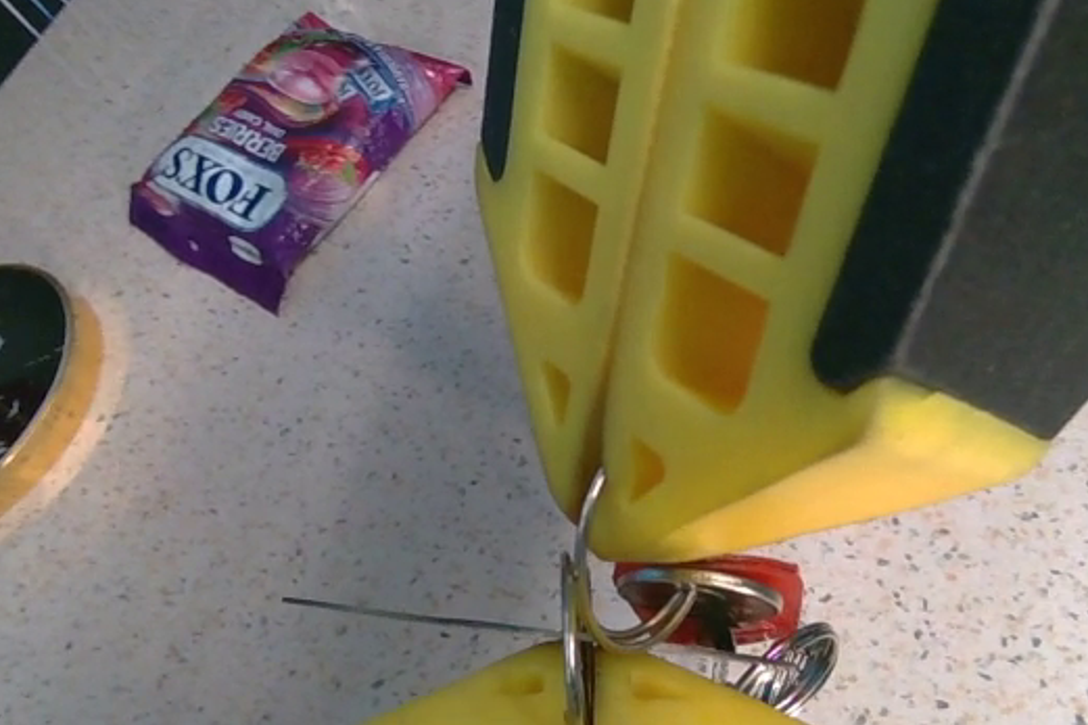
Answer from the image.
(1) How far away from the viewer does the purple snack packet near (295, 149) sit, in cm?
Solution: 40.6 centimeters, roughly.
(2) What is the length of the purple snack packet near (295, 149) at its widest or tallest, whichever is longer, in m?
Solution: 0.154 meters, roughly.
